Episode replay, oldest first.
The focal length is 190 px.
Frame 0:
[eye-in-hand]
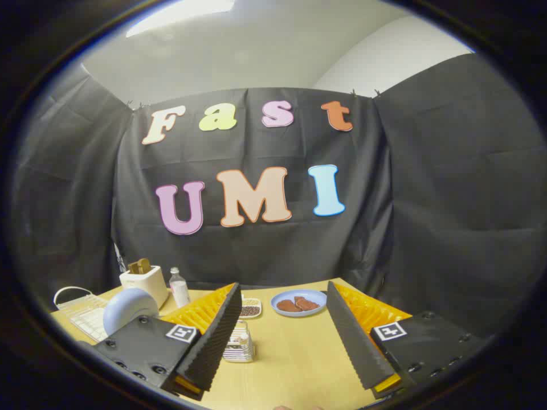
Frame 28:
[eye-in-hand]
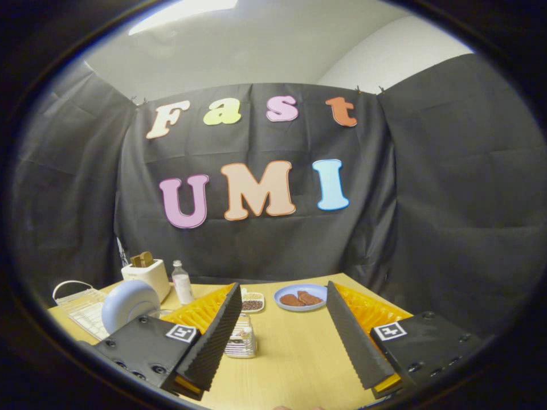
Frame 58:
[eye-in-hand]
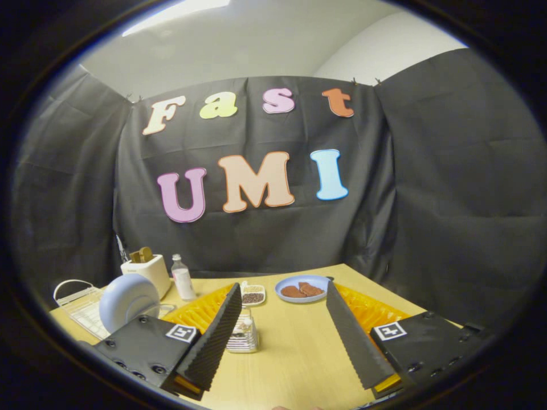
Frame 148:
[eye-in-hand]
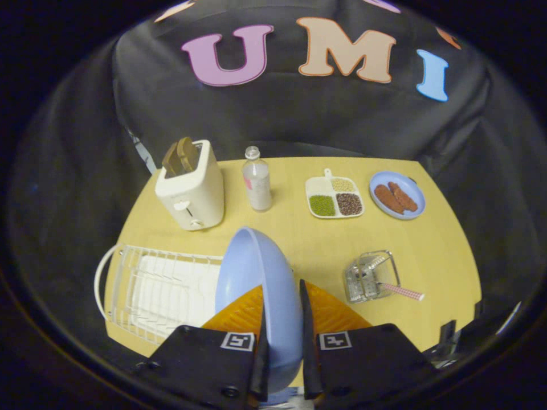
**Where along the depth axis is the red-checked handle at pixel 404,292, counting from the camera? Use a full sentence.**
In camera coordinates, the red-checked handle at pixel 404,292 has a depth of 0.207 meters.

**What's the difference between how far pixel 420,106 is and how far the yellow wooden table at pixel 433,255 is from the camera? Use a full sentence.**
The depth offset of pixel 420,106 relative to the yellow wooden table at pixel 433,255 is 0.095 meters.

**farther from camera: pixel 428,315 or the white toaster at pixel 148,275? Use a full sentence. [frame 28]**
Between pixel 428,315 and the white toaster at pixel 148,275, the greater distance from the camera belongs to the white toaster at pixel 148,275.

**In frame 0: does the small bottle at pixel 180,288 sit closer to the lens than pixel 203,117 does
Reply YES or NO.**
YES

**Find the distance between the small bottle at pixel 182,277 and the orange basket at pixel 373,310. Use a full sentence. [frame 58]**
The orange basket at pixel 373,310 lies at a distance from the small bottle at pixel 182,277 of about 0.600 meters.

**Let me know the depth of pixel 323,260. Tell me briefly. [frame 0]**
The range from the camera to pixel 323,260 is 0.855 meters.

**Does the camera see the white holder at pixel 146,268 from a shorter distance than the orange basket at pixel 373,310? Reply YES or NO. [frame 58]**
NO

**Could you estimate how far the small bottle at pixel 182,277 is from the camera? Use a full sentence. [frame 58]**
The image puts the small bottle at pixel 182,277 at a depth of 0.518 meters.

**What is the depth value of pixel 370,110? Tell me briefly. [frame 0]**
The camera sees pixel 370,110 at a depth of 0.974 meters.

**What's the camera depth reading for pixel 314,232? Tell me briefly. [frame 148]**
From the lens, pixel 314,232 is about 0.440 meters away.

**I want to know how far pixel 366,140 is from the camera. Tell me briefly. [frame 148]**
The camera's distance to pixel 366,140 comes out to 0.656 meters.

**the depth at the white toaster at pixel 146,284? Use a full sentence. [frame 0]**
Relative to the camera, the white toaster at pixel 146,284 sits at a depth of 0.472 meters.

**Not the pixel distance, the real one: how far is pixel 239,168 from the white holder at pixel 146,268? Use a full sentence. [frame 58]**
Going straight from pixel 239,168 to the white holder at pixel 146,268 covers 0.672 meters.

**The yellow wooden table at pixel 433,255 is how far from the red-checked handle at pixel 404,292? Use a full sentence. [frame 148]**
From the red-checked handle at pixel 404,292 to the yellow wooden table at pixel 433,255 it is 0.283 meters.

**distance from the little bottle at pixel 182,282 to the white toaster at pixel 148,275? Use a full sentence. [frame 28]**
A string stretched from the little bottle at pixel 182,282 to the white toaster at pixel 148,275 would measure 0.129 meters.

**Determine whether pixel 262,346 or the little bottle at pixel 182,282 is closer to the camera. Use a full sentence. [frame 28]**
Pixel 262,346 and the little bottle at pixel 182,282 differ in depth, and the closer of them is pixel 262,346.

